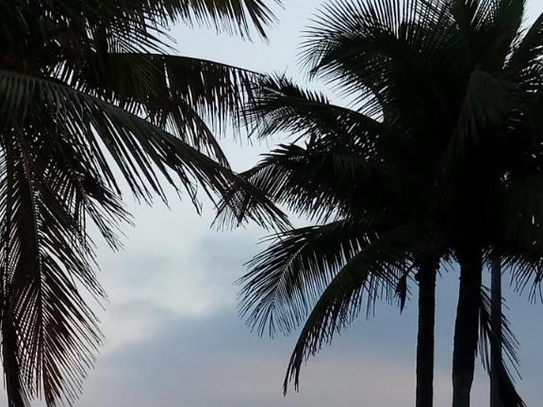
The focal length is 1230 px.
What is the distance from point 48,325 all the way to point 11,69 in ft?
12.9

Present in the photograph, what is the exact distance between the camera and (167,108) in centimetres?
1201

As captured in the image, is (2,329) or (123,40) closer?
(123,40)

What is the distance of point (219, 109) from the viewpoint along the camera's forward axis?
1263 cm

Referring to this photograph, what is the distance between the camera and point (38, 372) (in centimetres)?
1324

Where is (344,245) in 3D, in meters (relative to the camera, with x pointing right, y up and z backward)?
(0.90, -0.52, -15.25)

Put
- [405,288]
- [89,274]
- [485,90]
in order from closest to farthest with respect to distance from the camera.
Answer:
[485,90] < [89,274] < [405,288]

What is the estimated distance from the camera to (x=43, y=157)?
385 inches

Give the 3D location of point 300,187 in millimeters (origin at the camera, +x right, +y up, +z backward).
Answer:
(326, 175, -14012)

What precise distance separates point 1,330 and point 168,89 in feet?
11.5

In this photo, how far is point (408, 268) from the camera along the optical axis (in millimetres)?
15808

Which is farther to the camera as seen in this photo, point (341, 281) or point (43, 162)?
point (341, 281)

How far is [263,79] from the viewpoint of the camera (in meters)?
14.0

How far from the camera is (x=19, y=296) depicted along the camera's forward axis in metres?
13.4

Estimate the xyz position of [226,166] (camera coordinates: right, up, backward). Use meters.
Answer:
(-0.31, 0.26, -8.54)

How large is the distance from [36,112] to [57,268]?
5008 millimetres

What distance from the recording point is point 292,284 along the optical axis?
15.3 meters

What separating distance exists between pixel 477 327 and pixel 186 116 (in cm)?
346

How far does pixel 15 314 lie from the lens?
13.5m

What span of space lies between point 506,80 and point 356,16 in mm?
1586

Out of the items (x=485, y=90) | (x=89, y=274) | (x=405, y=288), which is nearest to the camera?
(x=485, y=90)

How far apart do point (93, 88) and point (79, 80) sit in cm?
48

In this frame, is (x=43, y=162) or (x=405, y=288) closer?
(x=43, y=162)
